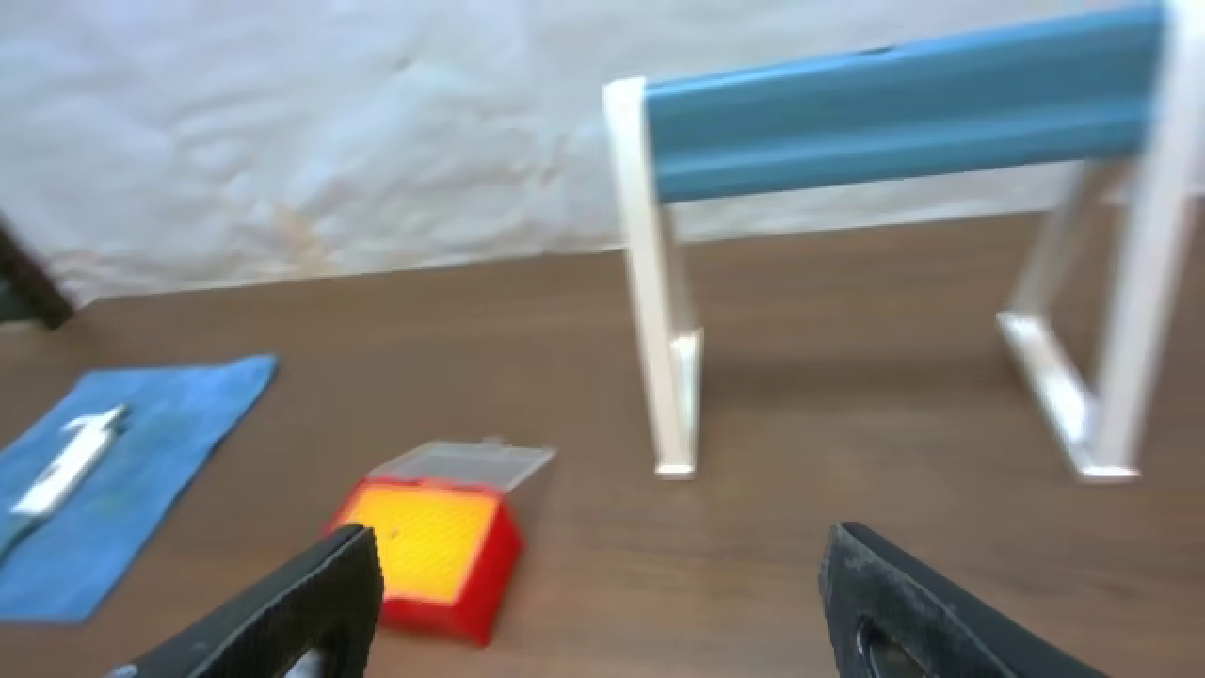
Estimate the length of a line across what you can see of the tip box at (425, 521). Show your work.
True span ≈ 13.4 cm
Edges: (350, 496), (520, 554)
Apparent span = sqrt((520 - 350)^2 + (554 - 496)^2) = 180 px
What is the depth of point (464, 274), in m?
0.783
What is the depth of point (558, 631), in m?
0.406
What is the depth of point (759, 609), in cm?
38.8
